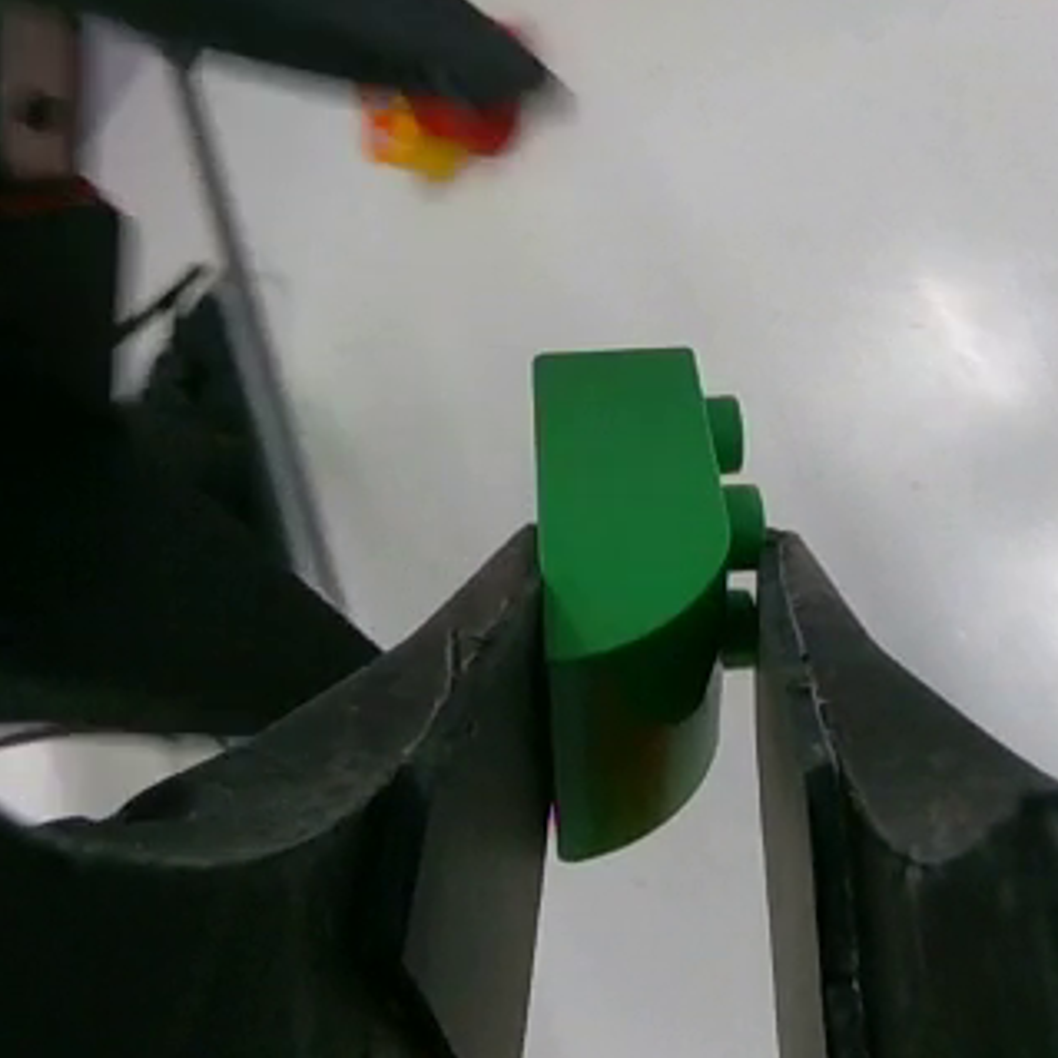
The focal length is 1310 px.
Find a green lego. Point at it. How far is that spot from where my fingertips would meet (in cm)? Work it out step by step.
Where the fingertips would meet: at (660, 556), depth ≈ 14.9 cm
Green lego: at (648, 525), depth ≈ 13.3 cm
Ahead = object depth - fingertip depth = 13.3 - 14.9 = -1.6 cm
Right of the fingertips ≈ -0.1 cm
Down from the fingertips ≈ -0.5 cm
Distance = sqrt(ahead^2 + right^2 + down^2) = sqrt((-1.6)^2 + (-0.1)^2 + (-0.5)^2) = 1.7 cm
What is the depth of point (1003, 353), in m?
0.40
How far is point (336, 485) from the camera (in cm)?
62.2
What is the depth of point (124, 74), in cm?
82.4
